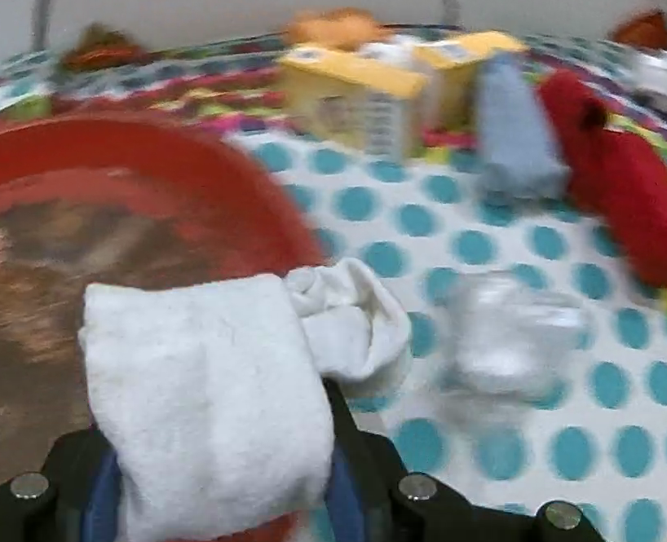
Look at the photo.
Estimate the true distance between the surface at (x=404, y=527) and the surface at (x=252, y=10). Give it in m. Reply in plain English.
Between the surface at (x=404, y=527) and the surface at (x=252, y=10), the distance is 0.432 meters.
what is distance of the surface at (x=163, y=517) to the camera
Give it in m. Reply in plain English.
Judging by eye, the surface at (x=163, y=517) is 0.087 meters from the camera.
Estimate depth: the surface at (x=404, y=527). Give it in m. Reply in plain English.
Relative to the camera, the surface at (x=404, y=527) sits at a depth of 0.074 meters.
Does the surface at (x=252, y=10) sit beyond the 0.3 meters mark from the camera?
Yes.
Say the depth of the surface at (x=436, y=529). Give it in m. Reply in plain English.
Judging by eye, the surface at (x=436, y=529) is 0.069 meters from the camera.
